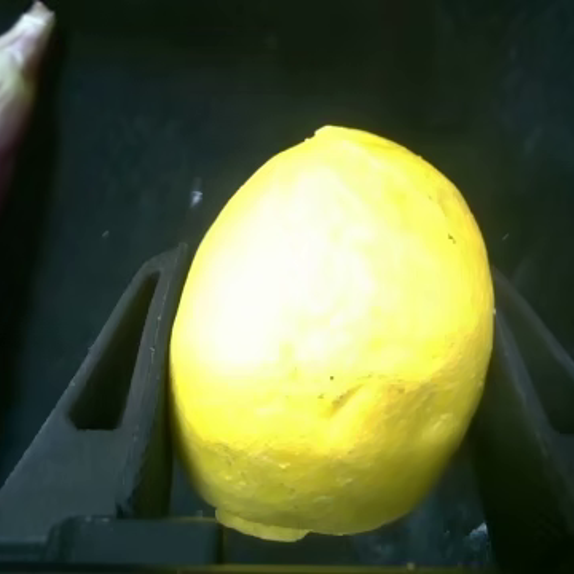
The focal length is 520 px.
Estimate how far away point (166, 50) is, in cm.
15.1
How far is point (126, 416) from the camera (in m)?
0.089
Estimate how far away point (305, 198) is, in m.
0.100
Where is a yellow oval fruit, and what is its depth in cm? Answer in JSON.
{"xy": [330, 353], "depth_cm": 9.0}
